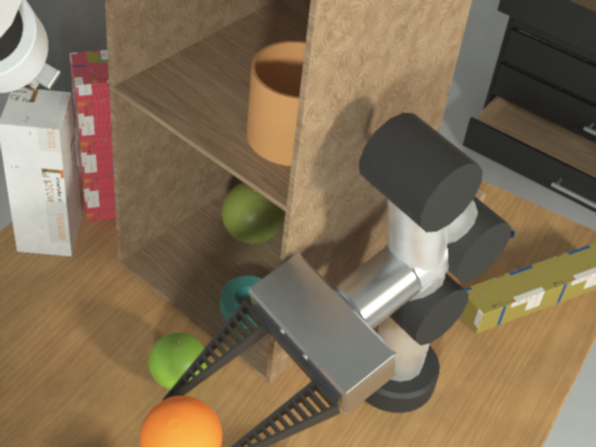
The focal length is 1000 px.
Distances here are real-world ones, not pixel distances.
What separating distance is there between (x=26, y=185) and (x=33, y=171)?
0.081 feet

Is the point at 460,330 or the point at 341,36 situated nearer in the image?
the point at 341,36

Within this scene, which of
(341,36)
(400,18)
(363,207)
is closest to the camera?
(341,36)

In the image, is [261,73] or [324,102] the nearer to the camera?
[324,102]

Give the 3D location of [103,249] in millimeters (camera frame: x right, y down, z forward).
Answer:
(-239, 31, 1231)

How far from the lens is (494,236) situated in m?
0.960

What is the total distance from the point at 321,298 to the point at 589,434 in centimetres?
134.1

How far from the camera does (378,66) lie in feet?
2.952

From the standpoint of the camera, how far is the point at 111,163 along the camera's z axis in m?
1.203

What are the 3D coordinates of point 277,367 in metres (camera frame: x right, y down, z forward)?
(-0.022, 0.159, 1.105)

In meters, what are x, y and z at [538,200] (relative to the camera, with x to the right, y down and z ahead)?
(0.619, -0.059, 2.579)

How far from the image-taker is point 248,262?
1230 millimetres

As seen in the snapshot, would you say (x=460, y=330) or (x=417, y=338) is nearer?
(x=417, y=338)

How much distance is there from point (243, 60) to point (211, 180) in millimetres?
234

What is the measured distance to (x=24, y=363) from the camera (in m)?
1.101

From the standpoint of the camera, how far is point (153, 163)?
3.781ft

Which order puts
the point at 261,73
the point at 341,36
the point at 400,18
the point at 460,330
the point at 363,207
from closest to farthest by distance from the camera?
1. the point at 341,36
2. the point at 400,18
3. the point at 261,73
4. the point at 363,207
5. the point at 460,330

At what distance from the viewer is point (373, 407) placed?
3.621 feet

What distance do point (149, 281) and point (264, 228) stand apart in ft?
0.495

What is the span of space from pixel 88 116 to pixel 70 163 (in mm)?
59

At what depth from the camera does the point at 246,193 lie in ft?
3.982

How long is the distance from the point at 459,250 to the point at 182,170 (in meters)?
0.403

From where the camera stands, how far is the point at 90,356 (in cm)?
111.7
